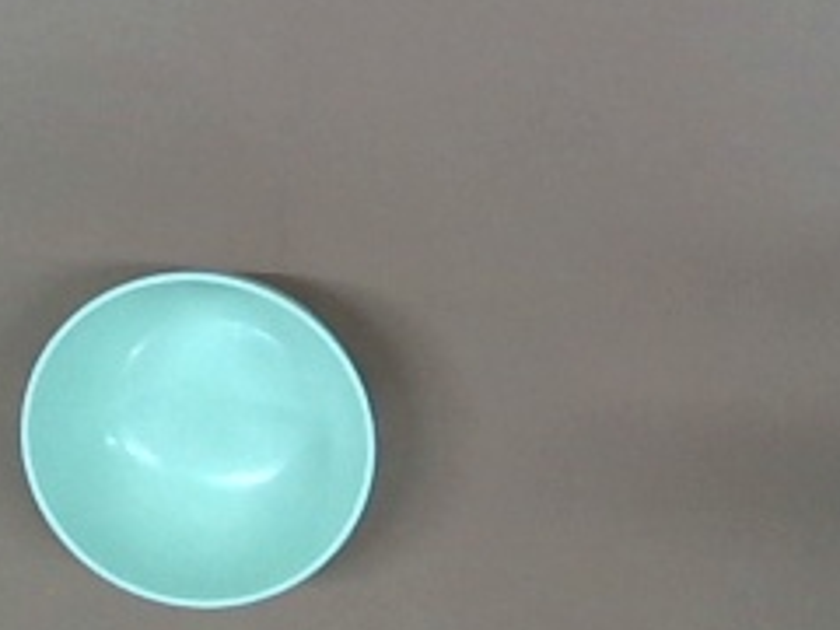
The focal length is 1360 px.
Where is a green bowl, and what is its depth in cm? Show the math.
Position in the image: (197, 442)
Edges: (22, 441), (376, 441)
Span in pixels = 376 - 22 = 354 px
Physical span ~ 13.7 cm
Distance = focal length * physical span / span in pixels = 1360 * 13.7 / 354 = 52.6 cm
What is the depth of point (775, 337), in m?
0.551
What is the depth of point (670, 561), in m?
0.571
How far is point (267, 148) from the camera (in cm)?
54.2
